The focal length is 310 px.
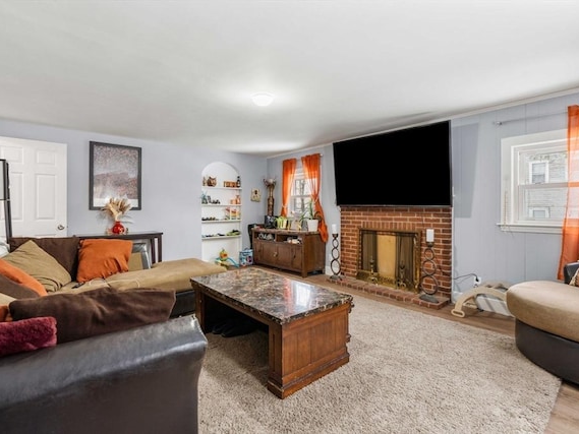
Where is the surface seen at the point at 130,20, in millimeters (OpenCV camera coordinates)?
(-933, -1154, 1807)

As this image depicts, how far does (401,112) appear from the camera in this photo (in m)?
3.54

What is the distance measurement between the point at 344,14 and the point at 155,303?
5.89ft

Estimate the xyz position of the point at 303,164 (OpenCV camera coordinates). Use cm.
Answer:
(26, -97, 561)

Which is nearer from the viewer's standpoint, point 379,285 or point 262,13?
point 262,13

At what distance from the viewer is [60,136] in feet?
14.1

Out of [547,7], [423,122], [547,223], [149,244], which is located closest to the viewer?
[547,7]

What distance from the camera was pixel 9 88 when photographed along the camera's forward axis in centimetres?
285

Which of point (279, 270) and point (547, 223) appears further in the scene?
point (279, 270)

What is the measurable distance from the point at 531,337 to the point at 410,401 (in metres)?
1.14

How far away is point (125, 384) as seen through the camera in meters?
0.96

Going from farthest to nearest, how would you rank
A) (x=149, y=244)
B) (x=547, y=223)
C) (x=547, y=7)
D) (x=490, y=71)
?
(x=149, y=244) > (x=547, y=223) > (x=490, y=71) > (x=547, y=7)

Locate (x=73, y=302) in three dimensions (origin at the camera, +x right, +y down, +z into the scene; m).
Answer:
(-0.77, 0.31, 1.11)

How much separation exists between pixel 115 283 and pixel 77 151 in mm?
2685

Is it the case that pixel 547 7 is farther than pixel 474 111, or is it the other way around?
pixel 474 111

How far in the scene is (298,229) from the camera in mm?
5702

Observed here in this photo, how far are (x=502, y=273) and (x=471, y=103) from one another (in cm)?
187

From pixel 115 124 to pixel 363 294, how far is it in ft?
13.1

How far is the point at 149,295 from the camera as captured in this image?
1.22m

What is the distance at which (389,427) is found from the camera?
157cm

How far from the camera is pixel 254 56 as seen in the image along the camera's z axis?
222 cm

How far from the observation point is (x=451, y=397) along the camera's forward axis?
1.82 metres

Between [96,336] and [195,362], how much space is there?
0.34 meters
